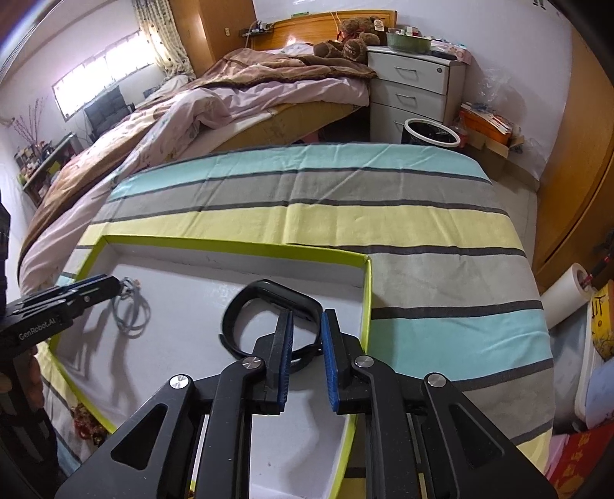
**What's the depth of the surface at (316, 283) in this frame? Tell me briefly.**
6 in.

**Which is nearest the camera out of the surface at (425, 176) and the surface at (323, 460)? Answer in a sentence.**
That would be the surface at (323, 460).

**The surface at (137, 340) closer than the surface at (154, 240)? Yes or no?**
yes

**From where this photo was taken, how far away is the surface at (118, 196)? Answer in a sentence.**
I'd estimate 12 in.

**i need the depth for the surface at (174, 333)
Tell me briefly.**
Maybe 6 in.

